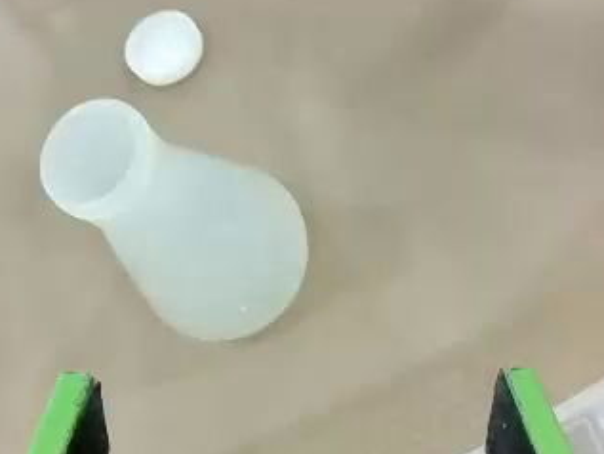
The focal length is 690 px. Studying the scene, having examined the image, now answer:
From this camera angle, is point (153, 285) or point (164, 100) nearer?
point (153, 285)

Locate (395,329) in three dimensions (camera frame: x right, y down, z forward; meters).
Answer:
(0.052, 0.057, 0.380)

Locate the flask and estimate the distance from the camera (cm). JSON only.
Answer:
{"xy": [183, 231], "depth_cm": 29.0}

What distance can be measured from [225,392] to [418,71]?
0.226m

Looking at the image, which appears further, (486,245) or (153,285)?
(486,245)

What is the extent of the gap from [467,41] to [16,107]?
12.91 inches

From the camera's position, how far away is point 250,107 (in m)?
0.438

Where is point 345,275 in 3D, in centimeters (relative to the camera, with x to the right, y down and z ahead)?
(2.5, 2.8, 39.5)

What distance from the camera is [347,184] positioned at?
40.9 cm

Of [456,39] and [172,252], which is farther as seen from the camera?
[456,39]

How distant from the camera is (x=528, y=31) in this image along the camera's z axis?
1.346 ft

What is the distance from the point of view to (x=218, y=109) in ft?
1.453

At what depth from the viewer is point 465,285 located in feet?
1.238

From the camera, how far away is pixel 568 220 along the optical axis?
37.4cm

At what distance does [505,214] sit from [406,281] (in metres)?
0.068

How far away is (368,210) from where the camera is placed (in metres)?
0.402

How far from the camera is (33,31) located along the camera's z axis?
1.649 feet

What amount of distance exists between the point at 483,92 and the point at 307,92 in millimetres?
110
